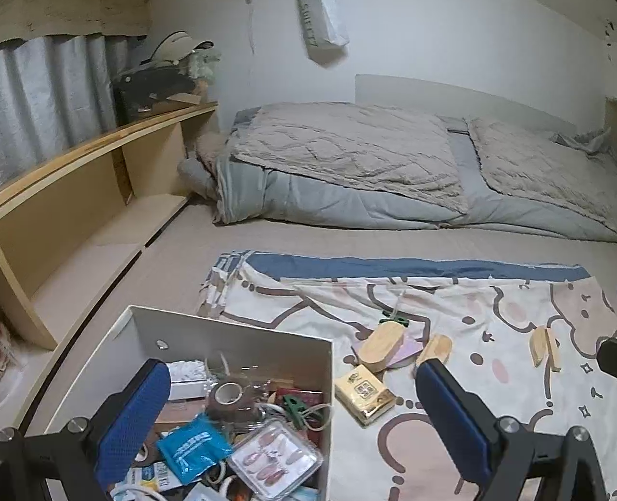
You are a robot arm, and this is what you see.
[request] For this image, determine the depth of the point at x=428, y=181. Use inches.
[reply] 31.0in
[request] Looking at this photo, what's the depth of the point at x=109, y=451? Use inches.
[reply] 2.1in
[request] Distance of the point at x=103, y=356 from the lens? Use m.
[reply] 0.264m
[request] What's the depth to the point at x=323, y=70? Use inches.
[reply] 39.4in
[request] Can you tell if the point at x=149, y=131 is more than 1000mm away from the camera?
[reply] no
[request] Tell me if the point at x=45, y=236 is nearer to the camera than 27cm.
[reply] no
